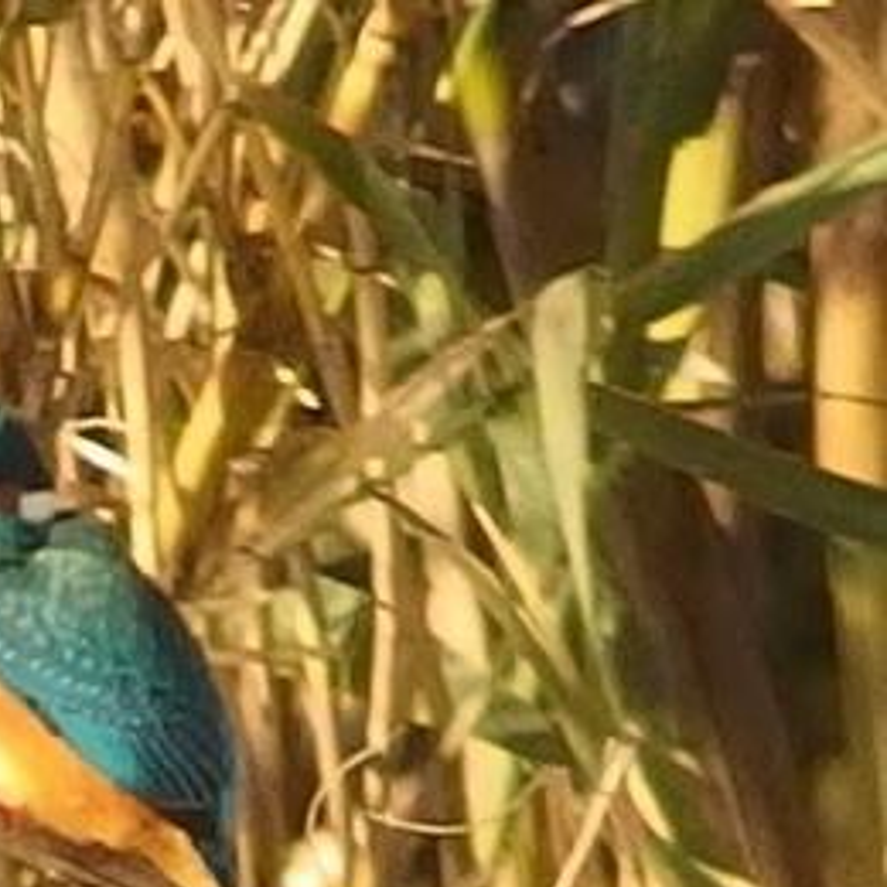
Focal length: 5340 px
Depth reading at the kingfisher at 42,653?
3.9 feet from the camera.

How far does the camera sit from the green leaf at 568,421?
Approximately 3.7 feet.

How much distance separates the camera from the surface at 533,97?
4.4 feet.

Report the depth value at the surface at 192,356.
Maybe 4.2 feet.

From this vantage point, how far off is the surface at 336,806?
The depth is 4.2 feet.

